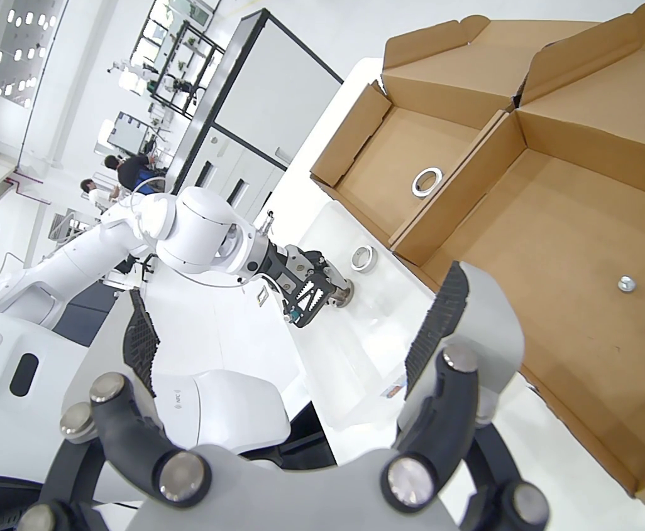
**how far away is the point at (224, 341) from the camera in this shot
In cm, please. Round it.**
~237 centimeters

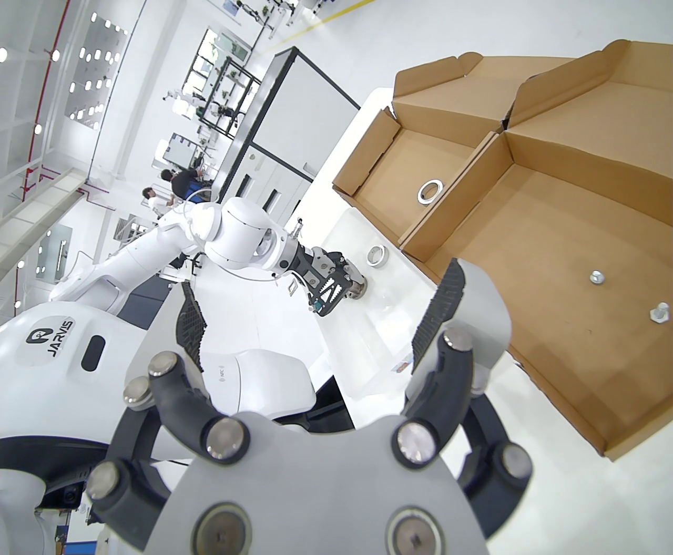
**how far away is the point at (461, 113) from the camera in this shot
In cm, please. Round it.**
~39 centimeters

